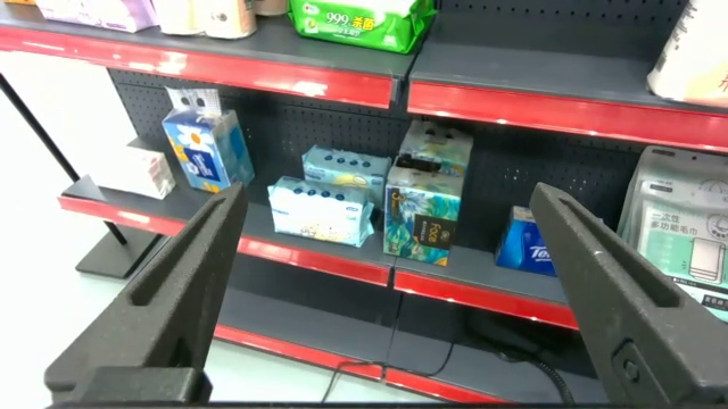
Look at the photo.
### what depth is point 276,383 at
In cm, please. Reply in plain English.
The range from the camera to point 276,383 is 99.2 cm.

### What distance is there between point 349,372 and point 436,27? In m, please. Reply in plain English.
The Euclidean distance from point 349,372 to point 436,27 measures 0.820 m.

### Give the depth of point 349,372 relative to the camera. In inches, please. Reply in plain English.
The z-distance from the camera to point 349,372 is 38.1 in.

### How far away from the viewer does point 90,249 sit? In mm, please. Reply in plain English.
From where the picture was taken, point 90,249 is about 1402 mm away.

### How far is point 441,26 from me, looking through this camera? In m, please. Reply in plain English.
Point 441,26 has a depth from the camera of 0.613 m.

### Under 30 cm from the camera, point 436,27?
No.

